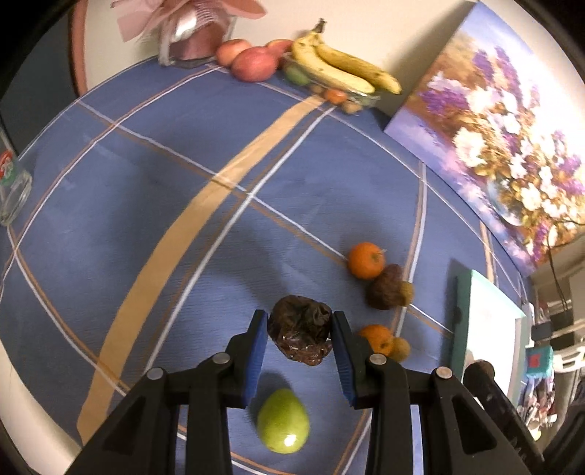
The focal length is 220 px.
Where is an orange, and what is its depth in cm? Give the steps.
Pixel: (366, 260)
Edge pixels: (350, 249), (381, 272)
Span in the image = sqrt((381 - 350)^2 + (272 - 249)^2) = 39 px
Physical span ≈ 3.7 cm
Distance = focal length * physical span / span in the image = 220 * 3.7 / 39 = 20.9 cm
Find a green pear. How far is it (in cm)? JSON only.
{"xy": [283, 420], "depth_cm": 12.5}
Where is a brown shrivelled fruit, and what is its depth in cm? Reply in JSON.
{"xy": [385, 288], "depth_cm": 19.6}
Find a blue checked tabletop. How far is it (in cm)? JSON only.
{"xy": [146, 190], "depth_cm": 18.1}
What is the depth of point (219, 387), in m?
0.061
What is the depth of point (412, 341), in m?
0.213
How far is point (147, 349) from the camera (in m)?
0.138
